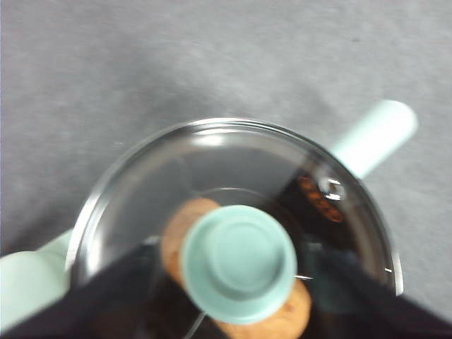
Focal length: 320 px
Query: If I want the fingers aimed exactly at the knob, how do I shift them without going forward (centimetres)?
Result: right: 0.2 / down: 0.3
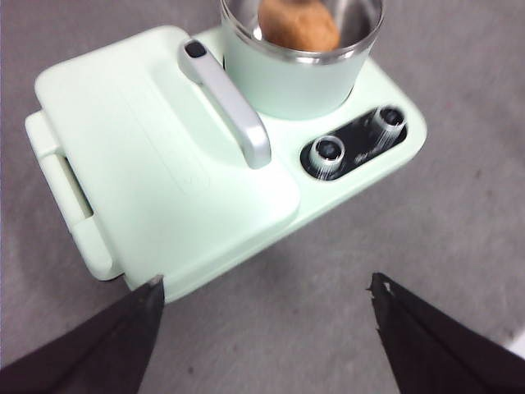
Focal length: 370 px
Query: If I want the fingers aimed exactly at the potato, how do I shift them without going forward (centimetres)?
Result: right: 2.6 / up: 9.9
